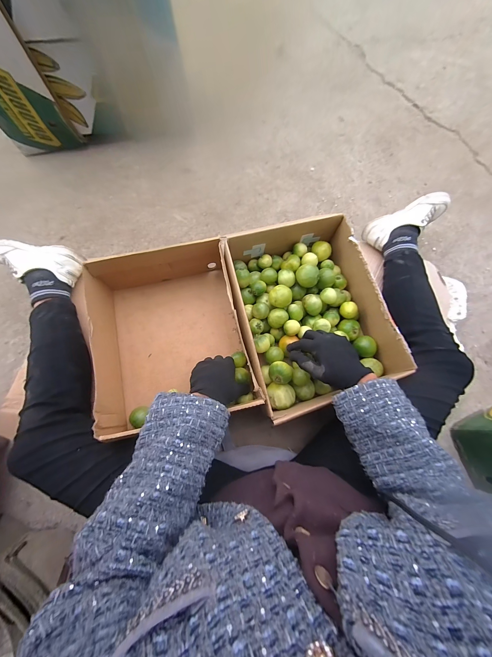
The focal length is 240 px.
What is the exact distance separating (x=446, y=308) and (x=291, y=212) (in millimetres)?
509

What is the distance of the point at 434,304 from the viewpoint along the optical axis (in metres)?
0.534

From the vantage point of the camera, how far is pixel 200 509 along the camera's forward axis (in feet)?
1.120

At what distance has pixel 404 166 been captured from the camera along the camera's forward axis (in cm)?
86.4

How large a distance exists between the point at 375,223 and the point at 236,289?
47.3cm

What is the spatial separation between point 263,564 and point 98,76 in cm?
116.3

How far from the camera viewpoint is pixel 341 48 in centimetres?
110.5

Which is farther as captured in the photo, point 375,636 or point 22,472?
point 22,472

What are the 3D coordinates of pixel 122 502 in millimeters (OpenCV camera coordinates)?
(-134, 190, 266)

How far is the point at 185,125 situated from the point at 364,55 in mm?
864

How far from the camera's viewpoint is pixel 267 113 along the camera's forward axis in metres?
0.982

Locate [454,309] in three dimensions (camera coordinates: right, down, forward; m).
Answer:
(0.513, -0.048, 0.600)

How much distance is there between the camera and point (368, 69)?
103.1cm

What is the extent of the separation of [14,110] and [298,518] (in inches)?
45.42

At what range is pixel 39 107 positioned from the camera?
69.2cm

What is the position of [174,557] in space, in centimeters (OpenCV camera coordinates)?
(-6.2, 19.8, 21.1)

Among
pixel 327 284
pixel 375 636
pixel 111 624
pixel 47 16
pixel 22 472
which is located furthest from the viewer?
pixel 47 16

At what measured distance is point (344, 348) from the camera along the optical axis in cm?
41.5

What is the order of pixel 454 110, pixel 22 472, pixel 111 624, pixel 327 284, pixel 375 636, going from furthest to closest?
pixel 454 110 > pixel 327 284 > pixel 22 472 > pixel 111 624 > pixel 375 636

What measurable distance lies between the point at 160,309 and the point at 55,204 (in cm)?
57.7

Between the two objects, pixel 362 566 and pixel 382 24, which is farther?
pixel 382 24

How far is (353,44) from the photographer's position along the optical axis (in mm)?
1116

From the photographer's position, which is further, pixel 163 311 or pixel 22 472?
pixel 163 311
